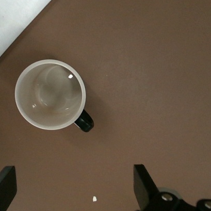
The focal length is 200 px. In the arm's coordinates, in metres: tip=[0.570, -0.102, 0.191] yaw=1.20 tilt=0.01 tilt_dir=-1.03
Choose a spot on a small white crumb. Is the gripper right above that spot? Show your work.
Small white crumb: pixel (95, 197)
Going straight down, the gripper lands at: (80, 125)
Error right in the image ≈ 0.023 m
Error up in the image ≈ -0.159 m
Image right, in the arm's axes = (cos(yaw), sin(yaw)) = (cos(1.20), sin(1.20)) = (0.362, 0.932)
Image up, in the arm's axes = (-sin(yaw), cos(yaw)) = (-0.932, 0.362)
Move = error right · image right + error up · image up = 0.023 · (0.362, 0.932) + (-0.159) · (-0.932, 0.362) = (0.157, -0.036) m
New position = tip + move = (0.570, -0.102) + (0.157, -0.036) = (0.727, -0.138) m
Distance to move = √(0.157² + (-0.036)²) = 0.161 m
Lined up (within 0.02 m)? 0.161 ≥ 0.02, so no
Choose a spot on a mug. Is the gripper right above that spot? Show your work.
Mug: pixel (50, 95)
Going straight down, the gripper lands at: (80, 125)
Error right in the image ≈ -0.054 m
Error up in the image ≈ 0.037 m
Image right, in the arm's axes = (cos(yaw), sin(yaw)) = (cos(1.20), sin(1.20)) = (0.362, 0.932)
Image up, in the arm's axes = (-sin(yaw), cos(yaw)) = (-0.932, 0.362)
Move = error right · image right + error up · image up = -0.054 · (0.362, 0.932) + 0.037 · (-0.932, 0.362) = (-0.054, -0.037) m
New position = tip + move = (0.570, -0.102) + (-0.054, -0.037) = (0.516, -0.139) m
Distance to move = √((-0.054)² + (-0.037)²) = 0.065 m
Lined up (within 0.02 m)? 0.065 ≥ 0.02, so no
